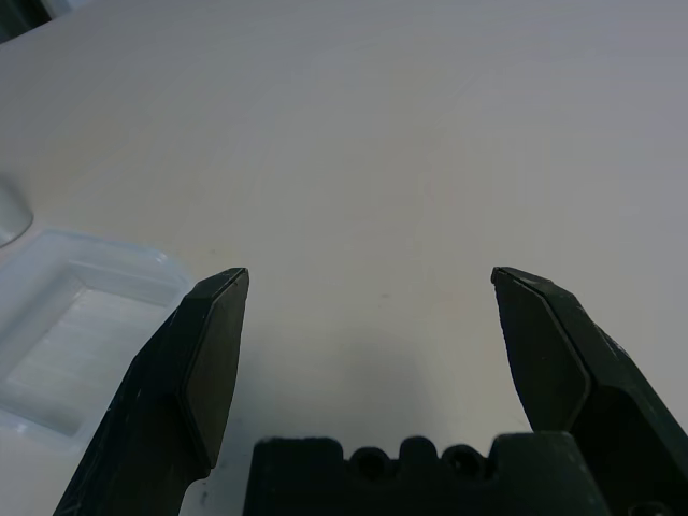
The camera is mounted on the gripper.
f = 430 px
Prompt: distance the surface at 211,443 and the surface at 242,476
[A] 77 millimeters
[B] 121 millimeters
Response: [B] 121 millimeters

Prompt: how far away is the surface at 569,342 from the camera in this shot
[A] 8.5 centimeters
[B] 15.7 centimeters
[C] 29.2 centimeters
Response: [A] 8.5 centimeters

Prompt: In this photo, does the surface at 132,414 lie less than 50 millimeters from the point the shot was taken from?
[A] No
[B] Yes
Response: [A] No

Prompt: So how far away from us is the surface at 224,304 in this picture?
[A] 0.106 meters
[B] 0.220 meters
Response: [A] 0.106 meters

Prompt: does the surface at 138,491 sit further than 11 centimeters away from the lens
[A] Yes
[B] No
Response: [B] No

